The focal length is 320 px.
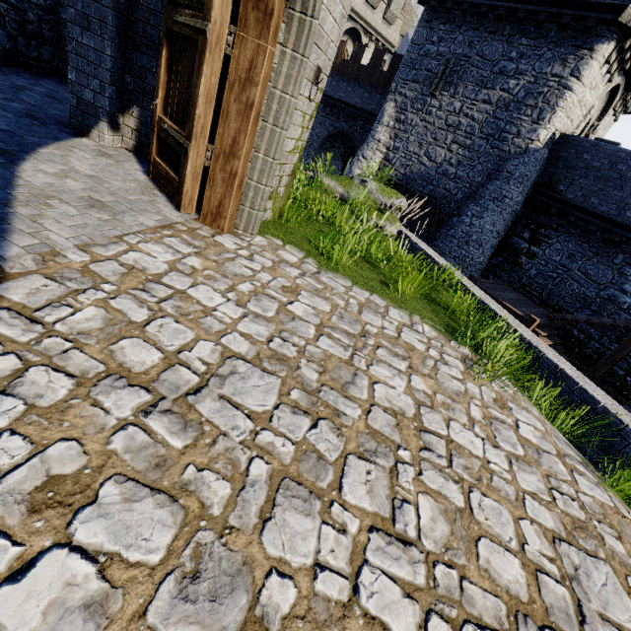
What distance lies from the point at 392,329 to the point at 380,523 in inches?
96.7

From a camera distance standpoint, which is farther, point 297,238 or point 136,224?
point 297,238

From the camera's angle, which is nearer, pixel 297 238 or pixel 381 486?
pixel 381 486

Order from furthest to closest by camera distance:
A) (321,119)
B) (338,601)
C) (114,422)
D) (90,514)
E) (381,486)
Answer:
1. (321,119)
2. (381,486)
3. (114,422)
4. (338,601)
5. (90,514)

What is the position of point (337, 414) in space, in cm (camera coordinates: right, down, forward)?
(18, 78, 249)

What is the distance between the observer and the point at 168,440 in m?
1.83

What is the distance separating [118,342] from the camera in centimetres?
225

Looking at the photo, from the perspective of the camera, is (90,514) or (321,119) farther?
(321,119)

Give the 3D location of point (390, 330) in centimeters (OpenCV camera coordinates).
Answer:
(96, 19, 400)

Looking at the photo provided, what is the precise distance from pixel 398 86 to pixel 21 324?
2322cm

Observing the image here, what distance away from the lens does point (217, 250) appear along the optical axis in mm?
3945

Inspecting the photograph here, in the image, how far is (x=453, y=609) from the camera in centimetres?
168

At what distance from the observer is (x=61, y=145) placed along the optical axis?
4.75 m

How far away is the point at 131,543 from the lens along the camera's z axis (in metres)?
1.40

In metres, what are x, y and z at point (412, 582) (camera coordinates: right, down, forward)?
(0.54, 1.47, 1.74)

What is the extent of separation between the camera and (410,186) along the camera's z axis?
63.7 feet

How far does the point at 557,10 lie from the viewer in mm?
13469

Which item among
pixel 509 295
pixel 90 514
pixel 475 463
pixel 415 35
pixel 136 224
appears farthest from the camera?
pixel 415 35

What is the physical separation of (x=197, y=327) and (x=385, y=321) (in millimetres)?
2413

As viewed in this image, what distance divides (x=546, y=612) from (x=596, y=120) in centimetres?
2516

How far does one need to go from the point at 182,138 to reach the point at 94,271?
225 centimetres

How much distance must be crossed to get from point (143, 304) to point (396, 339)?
2759 millimetres

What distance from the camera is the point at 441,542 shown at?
1.96 metres
